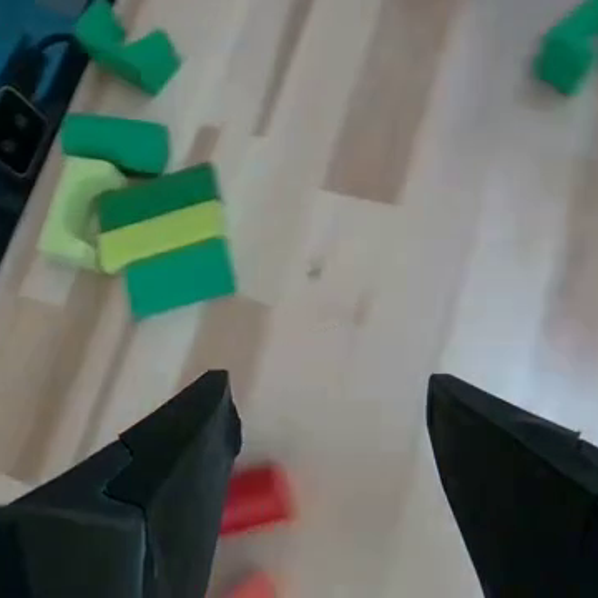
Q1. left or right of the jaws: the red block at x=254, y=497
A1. Left.

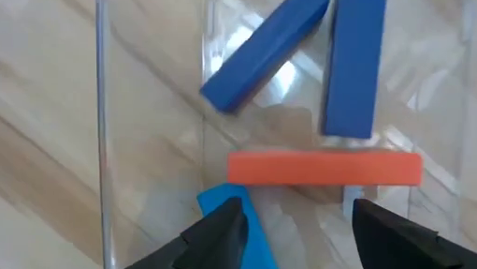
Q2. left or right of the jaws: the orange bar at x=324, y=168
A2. Right.

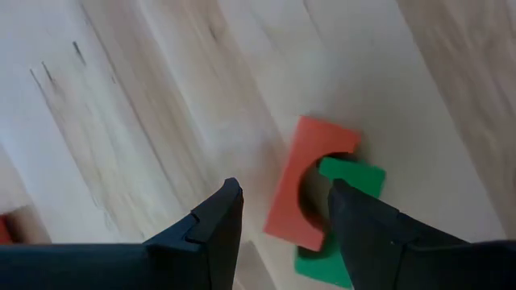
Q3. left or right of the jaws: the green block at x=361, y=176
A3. Right.

